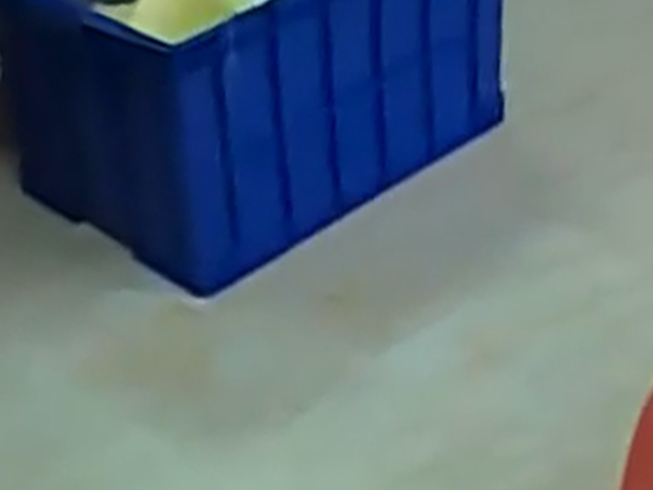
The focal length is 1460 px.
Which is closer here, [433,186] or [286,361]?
[286,361]

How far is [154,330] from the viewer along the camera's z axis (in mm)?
1710

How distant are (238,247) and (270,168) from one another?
111 mm

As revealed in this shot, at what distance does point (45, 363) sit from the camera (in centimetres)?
175.5

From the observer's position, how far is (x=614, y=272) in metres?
1.788

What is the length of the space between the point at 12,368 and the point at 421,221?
1.758ft

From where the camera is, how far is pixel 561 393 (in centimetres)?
166.4

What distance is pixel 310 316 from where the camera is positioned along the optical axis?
68.36 inches

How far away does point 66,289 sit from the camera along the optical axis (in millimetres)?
1803

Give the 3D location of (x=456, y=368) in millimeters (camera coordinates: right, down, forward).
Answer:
(150, 142, 1695)

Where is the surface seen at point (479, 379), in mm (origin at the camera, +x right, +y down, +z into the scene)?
(176, 155, 1686)

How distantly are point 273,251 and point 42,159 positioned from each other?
31.4 centimetres

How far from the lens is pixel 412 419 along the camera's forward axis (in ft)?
5.437

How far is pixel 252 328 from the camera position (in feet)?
5.625

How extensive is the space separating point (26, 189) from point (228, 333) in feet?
1.216

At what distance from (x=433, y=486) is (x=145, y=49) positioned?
1.869 ft

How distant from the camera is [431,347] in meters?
1.717

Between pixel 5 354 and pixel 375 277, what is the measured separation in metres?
0.464

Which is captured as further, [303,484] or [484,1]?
[484,1]

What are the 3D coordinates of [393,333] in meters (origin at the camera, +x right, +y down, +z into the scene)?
(0.079, 0.105, 1.738)

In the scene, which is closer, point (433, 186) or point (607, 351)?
point (607, 351)
